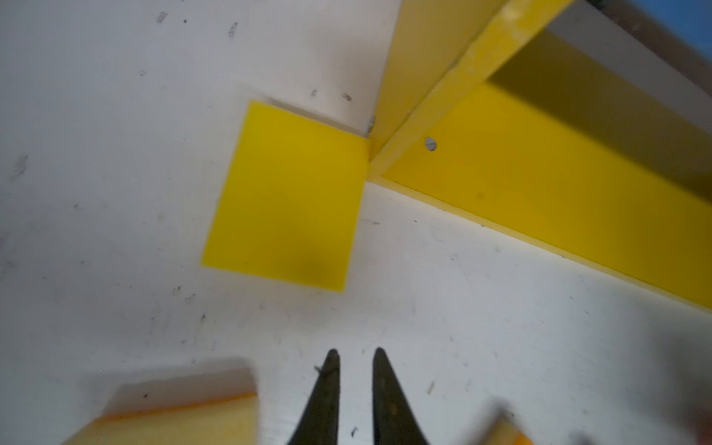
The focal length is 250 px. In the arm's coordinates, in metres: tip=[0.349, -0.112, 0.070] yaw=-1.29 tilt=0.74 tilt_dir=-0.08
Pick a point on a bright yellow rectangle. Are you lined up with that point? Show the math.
Bright yellow rectangle: pixel (284, 196)
Where the gripper would land if it went straight down: (321, 330)
Error right in the picture: about -0.025 m
Error up in the picture: about 0.068 m
Picture right, in the arm's axes = (cos(yaw), sin(yaw)) = (cos(-1.29), sin(-1.29)) = (0.277, -0.961)
Picture up, in the arm's axes = (-sin(yaw), cos(yaw)) = (0.961, 0.277)
Move = error right * picture right + error up * picture up = -0.025 * (0.277, -0.961) + 0.068 * (0.961, 0.277) = (0.058, 0.043) m
Target = tip + move = (0.349, -0.112) + (0.058, 0.043) = (0.407, -0.069) m
Length of the move = sqrt(0.058^2 + 0.043^2) = 0.072 m
Lined up (within 0.02 m)? 0.072 >= 0.02, so no
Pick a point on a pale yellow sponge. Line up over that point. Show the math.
Pale yellow sponge: pixel (172, 419)
Where the gripper would land if it went straight down: (321, 330)
Error right in the picture: about -0.067 m
Error up in the picture: about -0.027 m
Picture right, in the arm's axes = (cos(yaw), sin(yaw)) = (cos(-1.29), sin(-1.29)) = (0.277, -0.961)
Picture up, in the arm's axes = (-sin(yaw), cos(yaw)) = (0.961, 0.277)
Move = error right * picture right + error up * picture up = -0.067 * (0.277, -0.961) + (-0.027) * (0.961, 0.277) = (-0.045, 0.057) m
Target = tip + move = (0.349, -0.112) + (-0.045, 0.057) = (0.304, -0.055) m
Length of the move = sqrt((-0.045)^2 + 0.057^2) = 0.073 m
Already lined up (within 0.02 m)? 0.073 >= 0.02, so no
